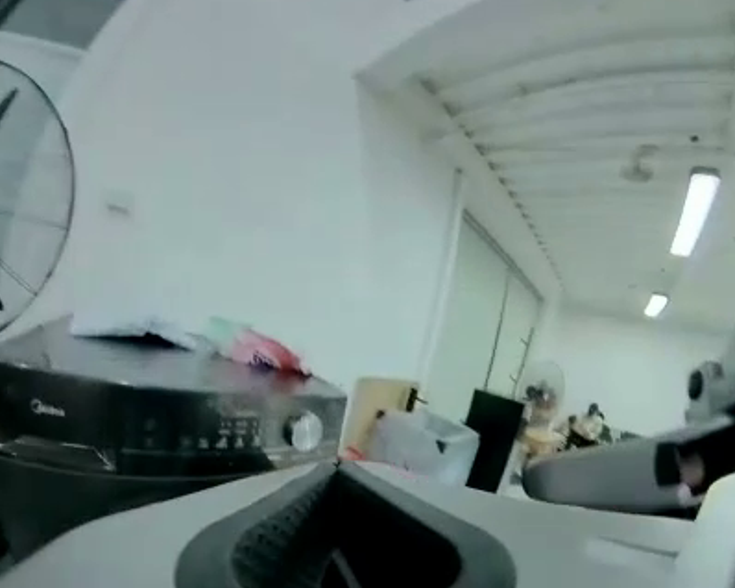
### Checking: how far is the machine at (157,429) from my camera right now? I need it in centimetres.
approximately 28 cm

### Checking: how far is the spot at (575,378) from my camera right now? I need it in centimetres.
approximately 415 cm

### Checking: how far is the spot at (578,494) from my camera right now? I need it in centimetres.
approximately 9 cm

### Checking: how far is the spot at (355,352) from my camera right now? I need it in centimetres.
approximately 153 cm

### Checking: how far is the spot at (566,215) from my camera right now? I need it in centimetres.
approximately 270 cm

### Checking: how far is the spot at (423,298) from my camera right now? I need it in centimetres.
approximately 196 cm

